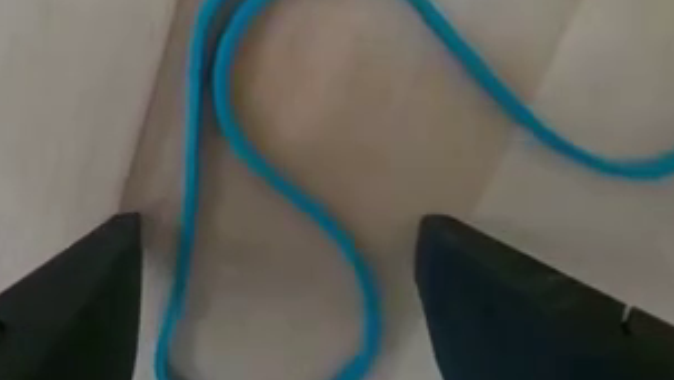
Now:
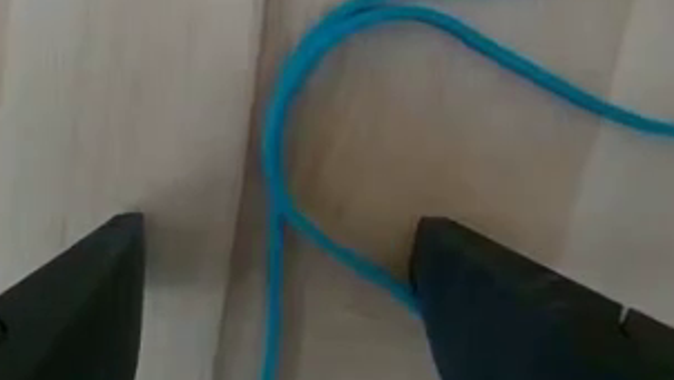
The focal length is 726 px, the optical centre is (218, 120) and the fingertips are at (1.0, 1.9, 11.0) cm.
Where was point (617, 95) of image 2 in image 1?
[542, 102]
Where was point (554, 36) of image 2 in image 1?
[493, 19]
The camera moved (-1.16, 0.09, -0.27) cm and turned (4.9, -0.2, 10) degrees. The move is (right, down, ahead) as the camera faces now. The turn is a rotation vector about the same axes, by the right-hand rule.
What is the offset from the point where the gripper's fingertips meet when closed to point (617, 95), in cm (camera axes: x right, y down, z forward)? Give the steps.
Same point in image 1: (542, 102)
Lens distortion: small
Corrected for the turn = (542, 102) rotated by (-4.9, 0.2, -10) degrees = (542, 108)
Parallax in x = 542 - 617 = -75 px
Pixels from centre = 542 - 218 = 324 px
Depth = (focal length * move right - pixels from centre * move ahead) / parallax = (726 * (-1.16) - 324 * (-0.27)) / (-75) = (-842.16 - (-87.48)) / (-75) = -754.68 / (-75) = 10.1 cm
Right of the camera = (x - centre x) * depth / focal length = (617 - 218) * 10.1 / 726 = 5.6 cm
Down from the camera = (y - centre y) * depth / focal length = (95 - 120) * 10.1 / 726 = -0.3 cm
From the fingertips = (right, down, depth) - fingertips = (5.6, -0.3, 10.1) - (1.0, 1.9, 11.0) = (4.6, -2.2, -0.9) cm
Between the fingers? no
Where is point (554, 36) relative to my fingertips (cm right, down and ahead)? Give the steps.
Same point in image 1: (493, 19)
Lens distortion: small
Corrected for the turn = (493, 19) rotated by (-4.9, 0.2, -10) degrees = (477, 35)
Parallax in x = 477 - 554 = -77 px
Pixels from centre = 477 - 218 = 259 px
Depth = (focal length * move right - pixels from centre * move ahead) / parallax = (726 * (-1.16) - 259 * (-0.27)) / (-77) = (-842.16 - (-69.93)) / (-77) = -772.23 / (-77) = 10.0 cm
Right of the camera = (x - centre x) * depth / focal length = (554 - 218) * 10.0 / 726 = 4.6 cm
Down from the camera = (y - centre y) * depth / focal length = (36 - 120) * 10.0 / 726 = -1.2 cm
From the fingertips = (right, down, depth) - fingertips = (4.6, -1.2, 10.0) - (1.0, 1.9, 11.0) = (3.6, -3.1, -1.0) cm
Between the fingers? no
